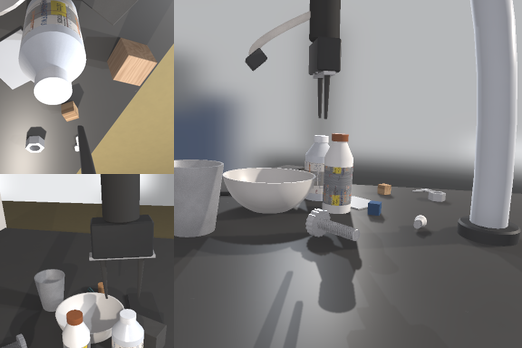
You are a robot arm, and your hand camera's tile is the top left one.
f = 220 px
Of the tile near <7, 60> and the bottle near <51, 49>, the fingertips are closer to the bottle.
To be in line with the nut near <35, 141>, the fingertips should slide 3 centimeters left.
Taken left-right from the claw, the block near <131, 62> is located 10 centimeters right.
